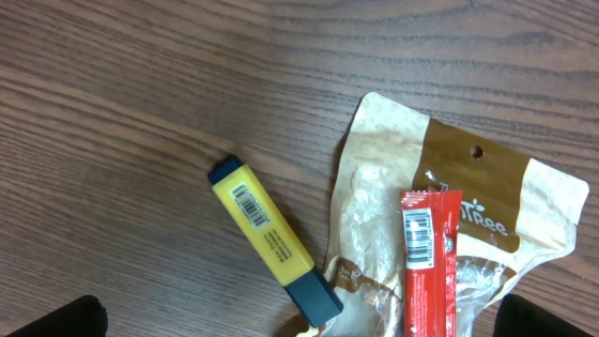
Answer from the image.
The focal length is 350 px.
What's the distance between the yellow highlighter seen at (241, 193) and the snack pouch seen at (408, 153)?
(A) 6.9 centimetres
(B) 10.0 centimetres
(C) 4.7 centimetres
B
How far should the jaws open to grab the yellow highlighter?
2.4 centimetres
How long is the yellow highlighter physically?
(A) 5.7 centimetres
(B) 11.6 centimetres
B
